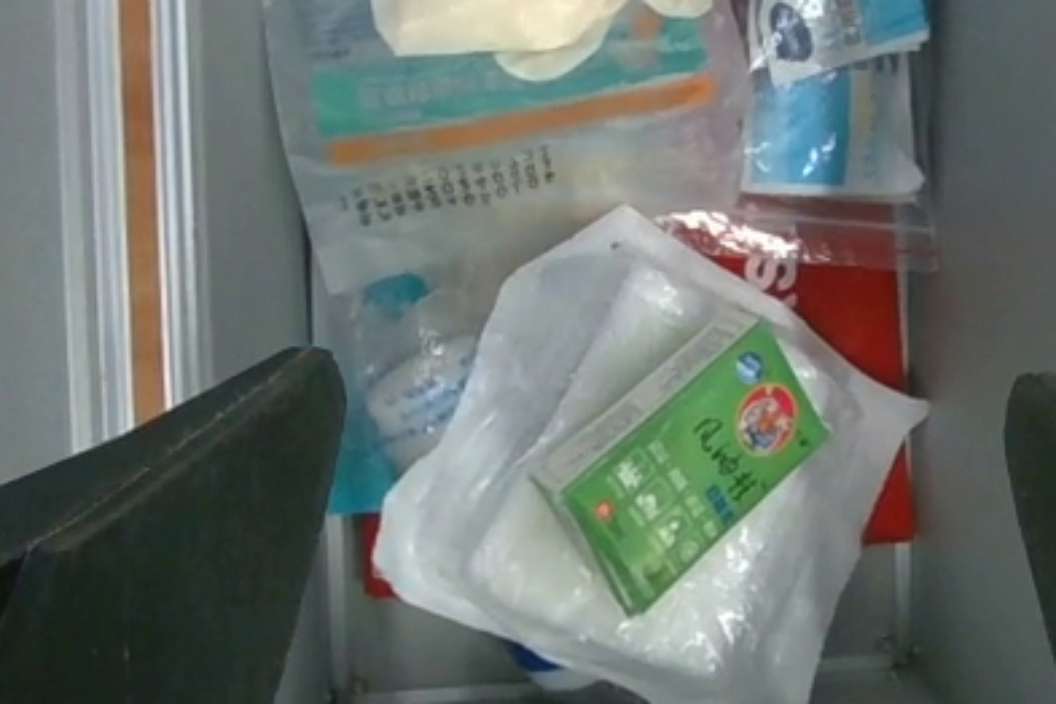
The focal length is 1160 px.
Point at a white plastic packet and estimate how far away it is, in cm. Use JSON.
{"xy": [608, 302], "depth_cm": 25.1}
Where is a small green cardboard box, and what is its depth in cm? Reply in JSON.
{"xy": [705, 436], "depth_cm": 23.3}
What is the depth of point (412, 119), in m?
0.233
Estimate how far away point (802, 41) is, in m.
0.262
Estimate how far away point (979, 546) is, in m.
0.259
